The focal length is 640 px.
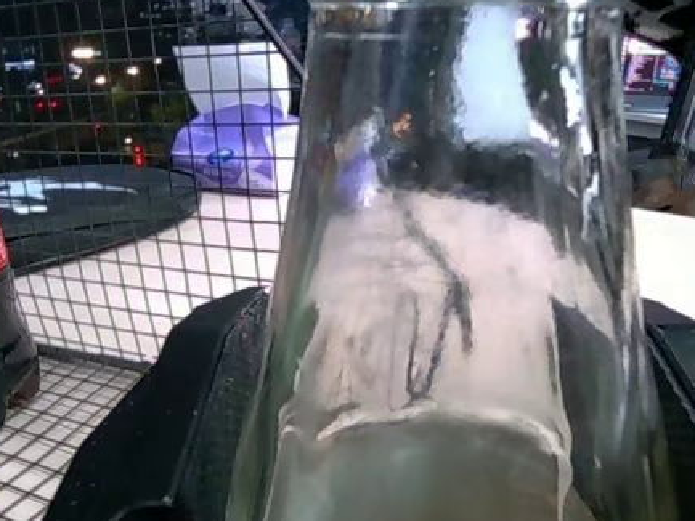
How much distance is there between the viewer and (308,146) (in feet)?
0.26

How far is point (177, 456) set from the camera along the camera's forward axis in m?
0.06

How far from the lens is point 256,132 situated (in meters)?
0.62

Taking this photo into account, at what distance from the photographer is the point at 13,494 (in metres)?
0.24

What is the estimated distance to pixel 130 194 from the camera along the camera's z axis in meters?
0.54

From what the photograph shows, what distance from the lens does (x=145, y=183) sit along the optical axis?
0.58 meters

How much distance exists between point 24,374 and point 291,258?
256 mm

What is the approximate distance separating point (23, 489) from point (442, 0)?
249 millimetres

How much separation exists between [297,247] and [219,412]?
2.1cm

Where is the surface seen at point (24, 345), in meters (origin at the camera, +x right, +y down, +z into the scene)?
(-0.145, 0.038, 0.288)

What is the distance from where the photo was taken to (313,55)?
0.08 metres

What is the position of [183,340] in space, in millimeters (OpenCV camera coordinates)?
(-20, 10, 79)

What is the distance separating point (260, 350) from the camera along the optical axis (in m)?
0.08

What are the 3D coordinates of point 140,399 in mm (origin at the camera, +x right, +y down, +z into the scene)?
(-23, 15, 70)

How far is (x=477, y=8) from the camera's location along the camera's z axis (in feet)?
0.22
